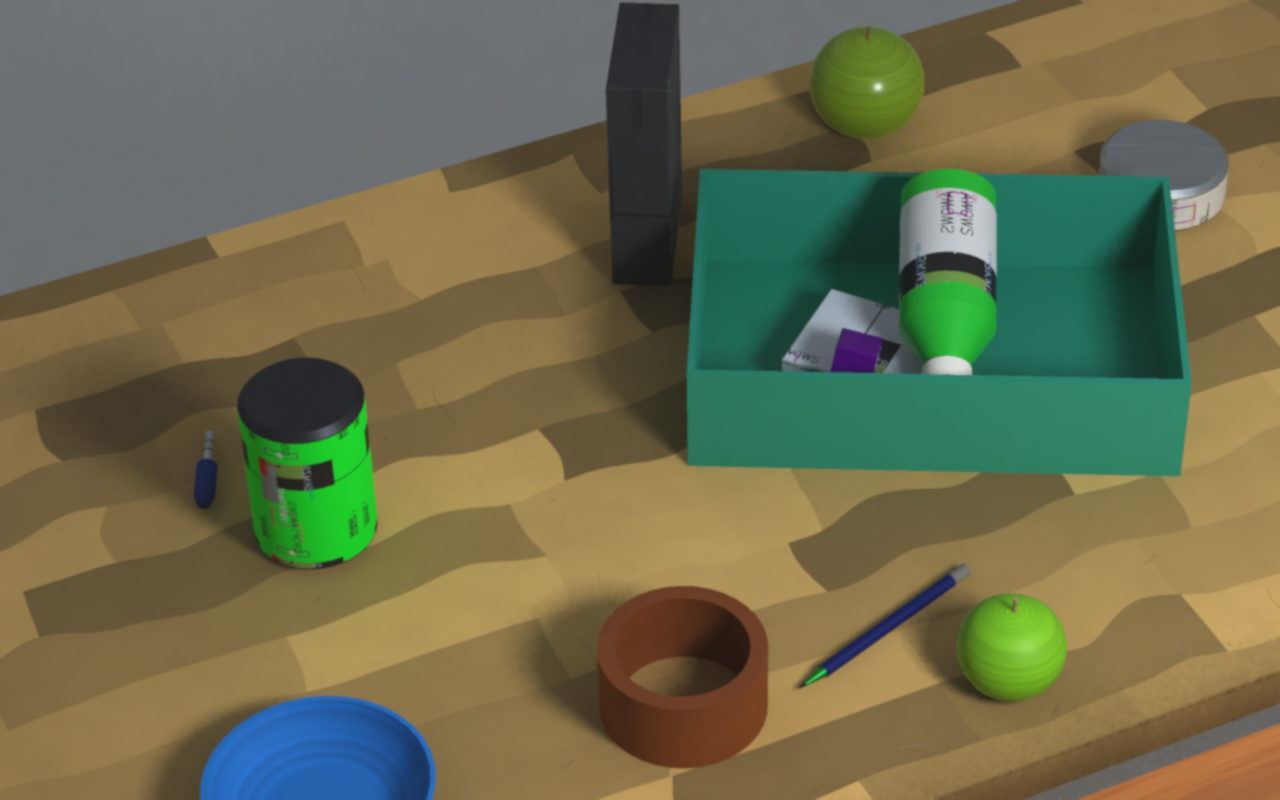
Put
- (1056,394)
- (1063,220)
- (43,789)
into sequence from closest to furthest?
(43,789)
(1056,394)
(1063,220)

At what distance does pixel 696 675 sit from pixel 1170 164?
1.745 ft

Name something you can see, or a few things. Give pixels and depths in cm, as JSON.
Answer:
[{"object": "can", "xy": [308, 462], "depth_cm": 187.8}, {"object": "bottle", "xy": [947, 269], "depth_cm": 198.9}]

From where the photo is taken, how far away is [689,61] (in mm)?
3386

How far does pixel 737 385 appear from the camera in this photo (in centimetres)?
195.5

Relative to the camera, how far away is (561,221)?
2.183 metres

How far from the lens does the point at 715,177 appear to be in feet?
6.884

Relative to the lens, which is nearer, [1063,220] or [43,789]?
[43,789]

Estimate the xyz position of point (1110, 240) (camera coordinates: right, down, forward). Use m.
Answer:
(0.305, -0.103, 2.115)

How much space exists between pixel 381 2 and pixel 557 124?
292mm

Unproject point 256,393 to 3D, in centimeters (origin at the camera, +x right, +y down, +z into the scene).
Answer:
(-22.3, -0.4, 189.4)

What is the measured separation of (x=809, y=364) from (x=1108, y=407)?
19.1 centimetres

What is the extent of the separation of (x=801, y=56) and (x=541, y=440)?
1438 mm

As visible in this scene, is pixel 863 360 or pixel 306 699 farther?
pixel 863 360

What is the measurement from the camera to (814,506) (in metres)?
1.972

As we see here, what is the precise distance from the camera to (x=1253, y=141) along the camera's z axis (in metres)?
2.232

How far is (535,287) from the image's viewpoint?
2.132 m

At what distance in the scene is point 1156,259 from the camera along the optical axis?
2.108 metres
